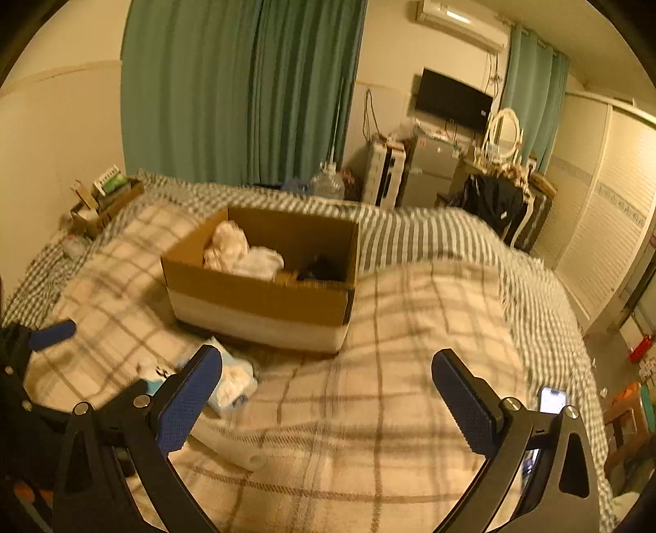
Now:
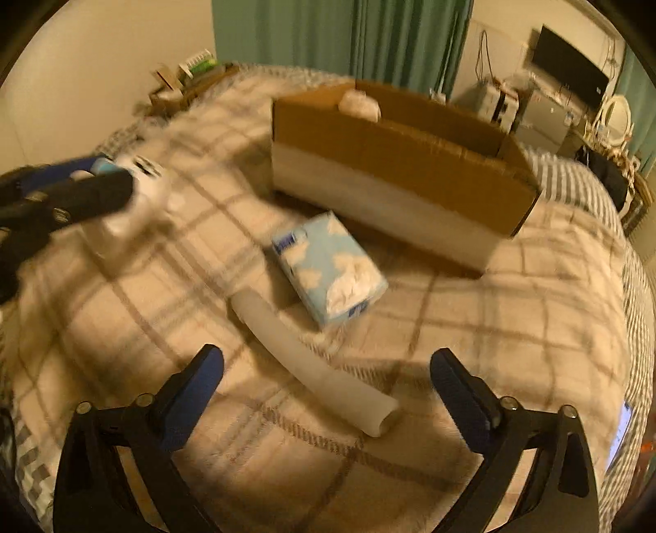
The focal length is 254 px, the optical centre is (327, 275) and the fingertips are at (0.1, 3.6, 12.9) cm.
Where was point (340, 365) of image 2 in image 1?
[234, 436]
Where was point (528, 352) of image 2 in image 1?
[362, 407]
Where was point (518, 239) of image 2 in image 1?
[373, 313]
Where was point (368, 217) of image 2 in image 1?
[243, 334]
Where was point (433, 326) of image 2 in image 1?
[289, 403]
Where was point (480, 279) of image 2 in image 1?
[335, 357]
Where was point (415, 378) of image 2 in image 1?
[275, 436]
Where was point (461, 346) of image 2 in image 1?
[311, 412]
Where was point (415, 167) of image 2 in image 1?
[258, 300]
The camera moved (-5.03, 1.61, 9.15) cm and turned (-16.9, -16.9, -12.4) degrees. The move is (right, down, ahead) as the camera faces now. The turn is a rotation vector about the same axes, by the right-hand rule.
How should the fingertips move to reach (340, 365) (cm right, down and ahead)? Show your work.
Match in image 1: (234, 436)
Lens distortion: too large to triangulate
Depth ≈ 13.6 cm
Right of the camera ≈ 0.7 cm
Down from the camera ≈ 5.1 cm
From the fingertips = (right, down, depth) - fingertips = (0.7, 5.1, 13.6) - (0.1, 3.6, 12.9) = (0.6, 1.5, 0.7) cm
Between the fingers? maybe
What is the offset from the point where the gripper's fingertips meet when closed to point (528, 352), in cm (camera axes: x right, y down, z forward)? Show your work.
Match in image 1: (362, 407)
Lens distortion: too large to triangulate
Depth ≈ 11.1 cm
Right of the camera ≈ 12.0 cm
Down from the camera ≈ 4.6 cm
From the fingertips = (right, down, depth) - fingertips = (12.0, 4.6, 11.1) - (0.1, 3.6, 12.9) = (11.9, 1.0, -1.8) cm
Between the fingers? no
